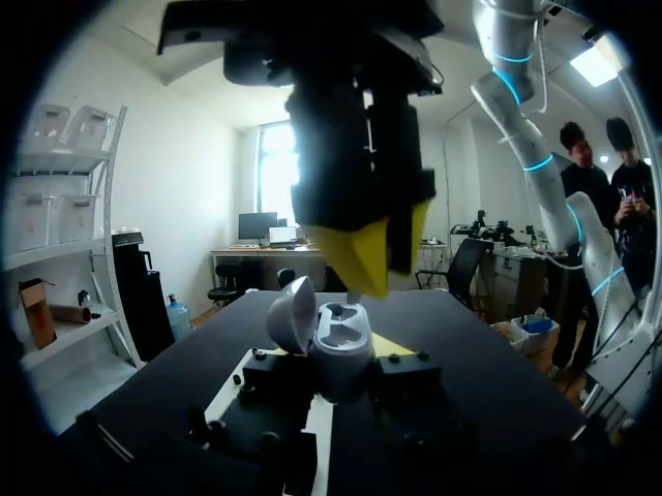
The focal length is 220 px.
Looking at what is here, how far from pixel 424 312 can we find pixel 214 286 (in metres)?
2.590

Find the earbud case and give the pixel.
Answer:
(336, 346)

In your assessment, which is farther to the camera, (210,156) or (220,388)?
(210,156)

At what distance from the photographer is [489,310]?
167.0cm

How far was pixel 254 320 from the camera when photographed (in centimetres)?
48.6

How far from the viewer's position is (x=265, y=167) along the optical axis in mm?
2964

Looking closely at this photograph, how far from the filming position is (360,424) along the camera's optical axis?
0.195 m

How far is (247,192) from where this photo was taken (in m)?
2.941

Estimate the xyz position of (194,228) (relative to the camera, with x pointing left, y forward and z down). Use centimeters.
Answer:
(162.1, 202.4, -26.6)

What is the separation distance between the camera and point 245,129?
2.788 meters

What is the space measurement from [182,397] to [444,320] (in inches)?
21.06

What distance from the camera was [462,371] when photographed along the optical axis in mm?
264

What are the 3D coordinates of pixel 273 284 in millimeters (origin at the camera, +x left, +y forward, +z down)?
(870, 2713, 415)

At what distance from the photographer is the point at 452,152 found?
2.730m

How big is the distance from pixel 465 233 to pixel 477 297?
27.22 inches

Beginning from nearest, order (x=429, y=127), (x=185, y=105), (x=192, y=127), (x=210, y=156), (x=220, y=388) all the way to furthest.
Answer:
(x=220, y=388), (x=185, y=105), (x=192, y=127), (x=210, y=156), (x=429, y=127)

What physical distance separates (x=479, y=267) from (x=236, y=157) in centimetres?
348.8

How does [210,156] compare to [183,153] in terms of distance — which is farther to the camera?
[210,156]
